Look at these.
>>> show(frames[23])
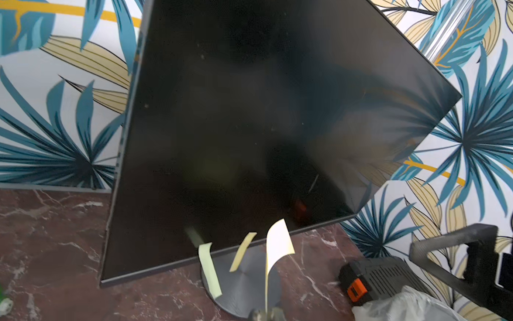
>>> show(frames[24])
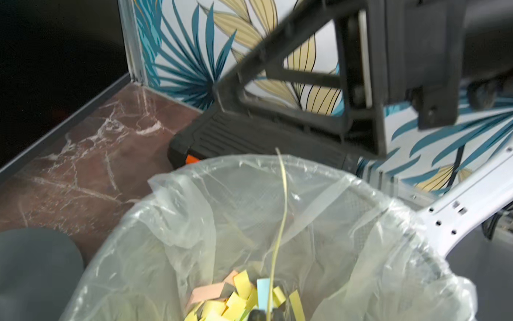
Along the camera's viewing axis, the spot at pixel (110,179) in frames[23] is 64cm out.
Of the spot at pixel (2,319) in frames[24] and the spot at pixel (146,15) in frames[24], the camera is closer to the spot at pixel (2,319) in frames[24].
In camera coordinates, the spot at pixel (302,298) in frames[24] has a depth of 30cm.
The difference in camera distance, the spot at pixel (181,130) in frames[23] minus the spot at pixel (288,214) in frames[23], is -22cm.
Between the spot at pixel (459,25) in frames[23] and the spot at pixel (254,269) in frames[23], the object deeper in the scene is the spot at pixel (459,25) in frames[23].
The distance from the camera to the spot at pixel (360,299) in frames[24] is 22cm.
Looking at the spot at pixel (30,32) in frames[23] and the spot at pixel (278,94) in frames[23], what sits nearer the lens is the spot at pixel (278,94) in frames[23].
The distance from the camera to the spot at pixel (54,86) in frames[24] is 31cm.
